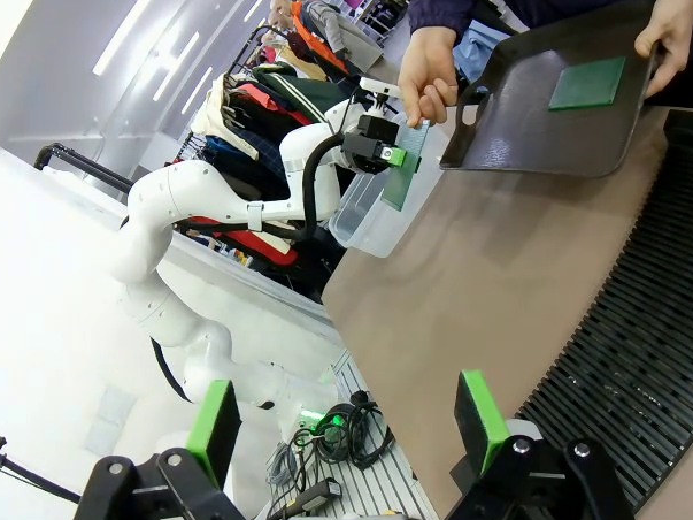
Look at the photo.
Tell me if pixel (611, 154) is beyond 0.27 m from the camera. yes
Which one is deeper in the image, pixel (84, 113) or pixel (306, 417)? Pixel (84, 113) is more distant.
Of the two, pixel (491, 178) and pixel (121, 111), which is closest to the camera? Should be pixel (491, 178).
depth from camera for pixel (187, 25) Roughly 4.184 m.
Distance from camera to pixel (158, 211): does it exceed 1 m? no
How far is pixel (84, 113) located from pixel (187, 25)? About 2.034 m, straight-line.
